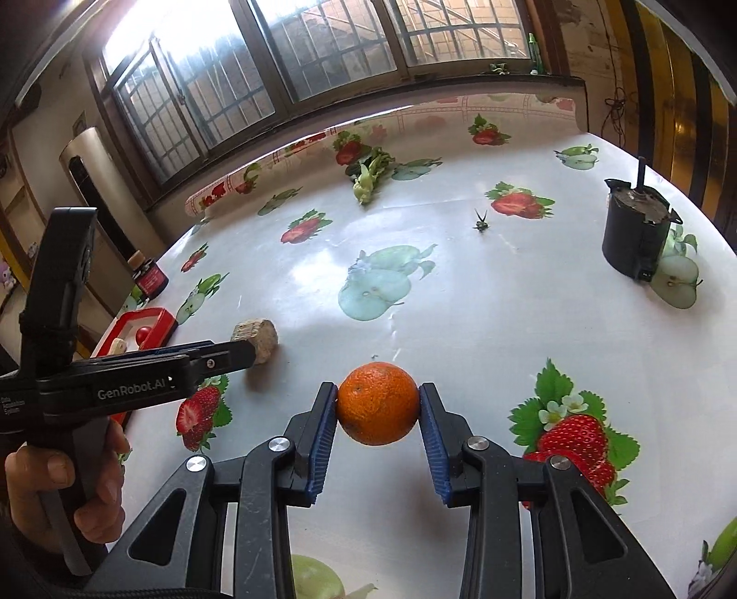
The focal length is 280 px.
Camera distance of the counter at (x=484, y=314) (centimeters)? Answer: 18.3 cm.
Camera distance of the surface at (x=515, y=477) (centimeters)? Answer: 6.1 cm.
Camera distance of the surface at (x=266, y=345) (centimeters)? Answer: 20.7 cm.
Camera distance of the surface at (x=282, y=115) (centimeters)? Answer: 115.3 cm.
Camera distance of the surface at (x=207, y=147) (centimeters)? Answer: 133.0 cm.
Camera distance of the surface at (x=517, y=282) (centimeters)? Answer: 19.2 cm.
